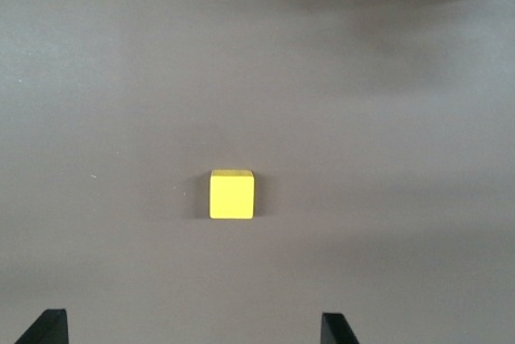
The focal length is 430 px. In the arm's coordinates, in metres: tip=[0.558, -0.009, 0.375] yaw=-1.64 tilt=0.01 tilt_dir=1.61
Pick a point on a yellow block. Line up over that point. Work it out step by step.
Yellow block: pixel (230, 185)
Going straight down, the gripper lands at: (217, 185)
Offset right in the image ~ 0.014 m
Offset up in the image ~ -0.001 m
Image right, in the arm's axes = (cos(yaw), sin(yaw)) = (cos(-1.64), sin(-1.64)) = (-0.069, -0.998)
Image up, in the arm's axes = (-sin(yaw), cos(yaw)) = (0.998, -0.069)
Move = offset right * image right + offset up * image up = 0.014 * (-0.069, -0.998) + (-0.001) * (0.998, -0.069) = (-0.002, -0.014) m
Goal = tip + move = (0.558, -0.009) + (-0.002, -0.014) = (0.556, -0.023) m
Distance to move = sqrt((-0.002)**2 + (-0.014)**2) = 0.014 m
Lined up before moving (within 0.02 m)? 0.014 < 0.02, so yes
